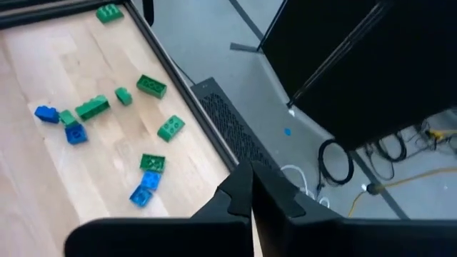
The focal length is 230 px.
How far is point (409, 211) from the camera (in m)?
1.638
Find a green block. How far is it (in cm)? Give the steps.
Pixel: (173, 125)
Edges: (161, 137), (179, 119)
Apparent size = √((179 − 161)² + (137 − 119)²) = 25 px
Real size ≈ 5.8 cm
Distance from the camera = focal length × real size ÷ apparent size = 230 × 5.8 ÷ 25 = 53.4 cm
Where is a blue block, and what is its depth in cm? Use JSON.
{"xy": [46, 113], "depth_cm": 46.1}
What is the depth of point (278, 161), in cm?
153.8
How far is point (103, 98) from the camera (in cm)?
50.4
